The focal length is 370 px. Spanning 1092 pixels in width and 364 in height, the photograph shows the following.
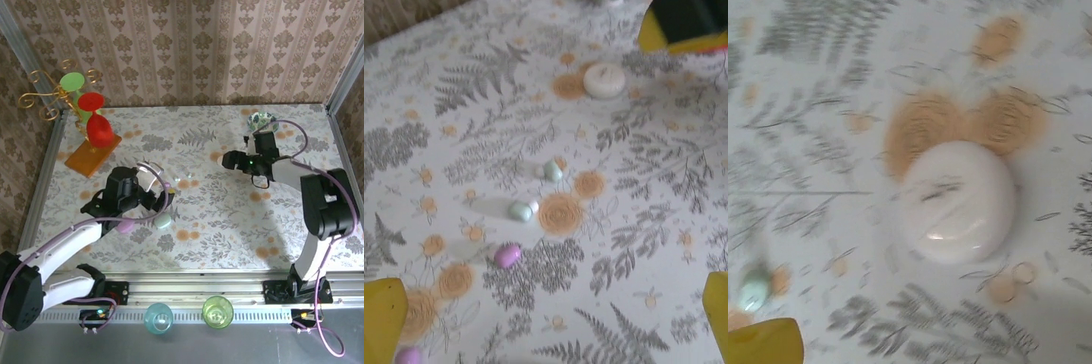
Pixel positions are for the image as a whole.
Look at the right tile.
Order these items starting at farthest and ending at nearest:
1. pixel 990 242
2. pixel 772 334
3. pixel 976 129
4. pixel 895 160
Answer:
pixel 895 160
pixel 976 129
pixel 990 242
pixel 772 334

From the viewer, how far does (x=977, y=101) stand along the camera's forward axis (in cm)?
16.2

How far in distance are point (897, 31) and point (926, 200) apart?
0.334 feet

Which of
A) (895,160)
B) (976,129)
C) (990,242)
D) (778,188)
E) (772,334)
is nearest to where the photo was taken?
(772,334)

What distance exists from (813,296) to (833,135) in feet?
0.291

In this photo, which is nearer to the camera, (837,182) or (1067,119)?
(1067,119)

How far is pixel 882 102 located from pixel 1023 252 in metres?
0.106

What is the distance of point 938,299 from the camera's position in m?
0.157

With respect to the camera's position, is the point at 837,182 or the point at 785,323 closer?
the point at 785,323

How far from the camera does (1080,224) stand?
0.419 feet

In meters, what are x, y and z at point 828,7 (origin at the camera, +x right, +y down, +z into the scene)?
(-0.050, -0.108, 0.237)

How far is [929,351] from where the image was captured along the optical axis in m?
0.155

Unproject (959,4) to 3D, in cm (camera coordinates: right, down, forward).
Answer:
(2.4, -8.5, 17.7)

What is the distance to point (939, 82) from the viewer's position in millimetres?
176

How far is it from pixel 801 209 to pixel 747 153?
0.236ft

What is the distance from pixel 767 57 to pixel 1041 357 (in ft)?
0.819

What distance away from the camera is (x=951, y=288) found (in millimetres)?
154

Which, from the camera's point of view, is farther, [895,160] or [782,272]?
[782,272]

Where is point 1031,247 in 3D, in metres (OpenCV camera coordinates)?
(0.046, 0.025, 0.137)

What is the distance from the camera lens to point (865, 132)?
19.9 centimetres

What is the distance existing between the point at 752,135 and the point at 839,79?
3.21 inches

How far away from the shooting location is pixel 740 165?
26.3cm

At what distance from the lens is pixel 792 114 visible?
0.783 ft
